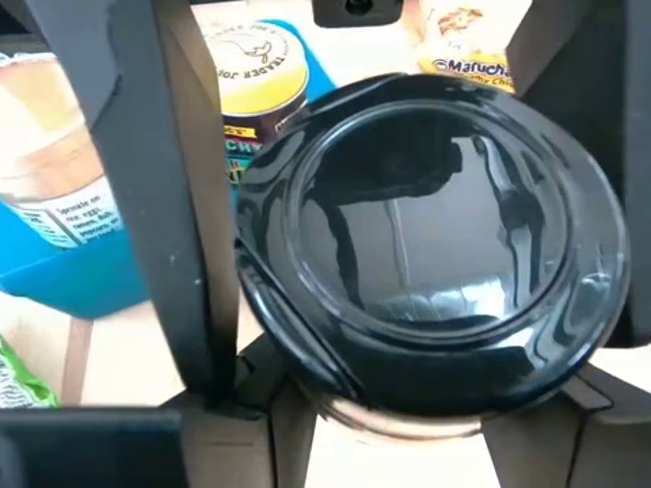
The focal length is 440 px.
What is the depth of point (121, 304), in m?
0.235
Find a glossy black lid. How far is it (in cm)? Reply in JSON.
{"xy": [433, 252], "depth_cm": 6.2}
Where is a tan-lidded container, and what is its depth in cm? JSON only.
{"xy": [18, 134], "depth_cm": 15.7}
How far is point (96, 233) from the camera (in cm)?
18.9
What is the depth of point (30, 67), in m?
0.176
